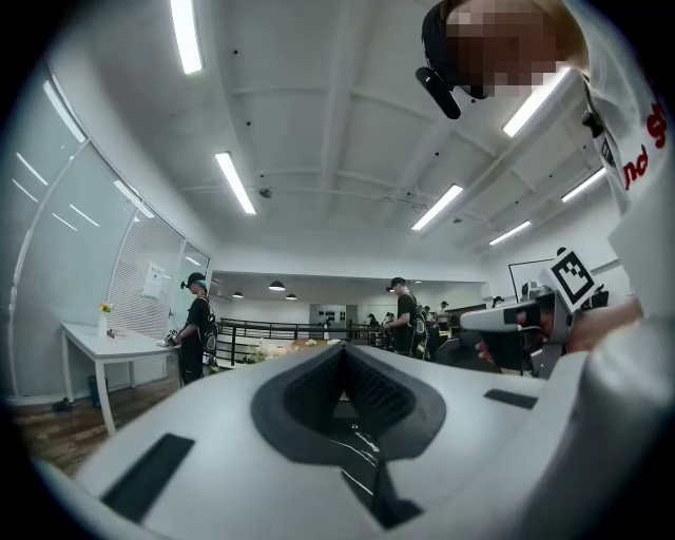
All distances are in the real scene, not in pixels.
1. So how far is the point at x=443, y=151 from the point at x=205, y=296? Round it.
about 4.0 metres
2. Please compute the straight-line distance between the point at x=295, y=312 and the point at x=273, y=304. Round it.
about 0.8 metres
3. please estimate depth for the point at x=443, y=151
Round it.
about 2.1 metres
